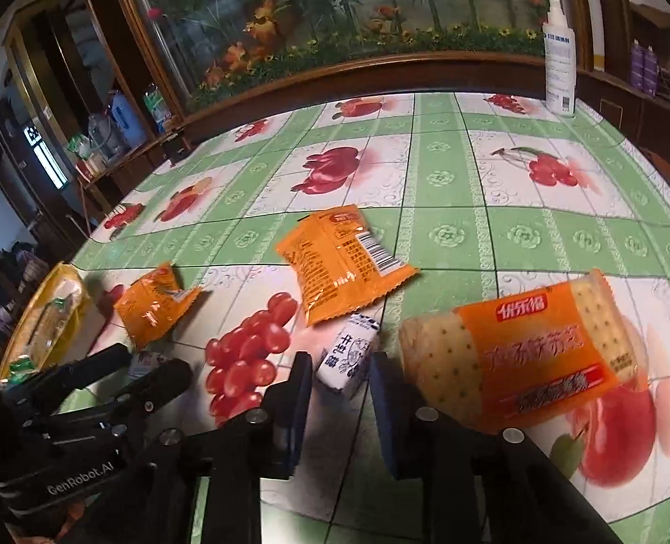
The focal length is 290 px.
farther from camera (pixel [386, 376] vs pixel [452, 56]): Pixel [452, 56].
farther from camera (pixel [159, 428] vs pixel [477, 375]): Pixel [159, 428].
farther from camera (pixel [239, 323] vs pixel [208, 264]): Pixel [208, 264].
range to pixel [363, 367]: 12.1 cm.
